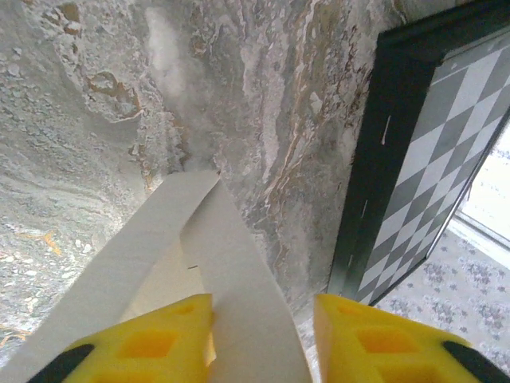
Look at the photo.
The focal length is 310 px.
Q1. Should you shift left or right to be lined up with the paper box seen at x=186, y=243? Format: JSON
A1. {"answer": "left"}

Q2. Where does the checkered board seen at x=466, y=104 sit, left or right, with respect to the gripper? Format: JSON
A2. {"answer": "right"}

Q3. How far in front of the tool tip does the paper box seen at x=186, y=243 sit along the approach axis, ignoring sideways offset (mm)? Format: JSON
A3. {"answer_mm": 28}

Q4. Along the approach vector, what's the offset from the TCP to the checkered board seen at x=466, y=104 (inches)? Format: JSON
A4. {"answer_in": 6.4}

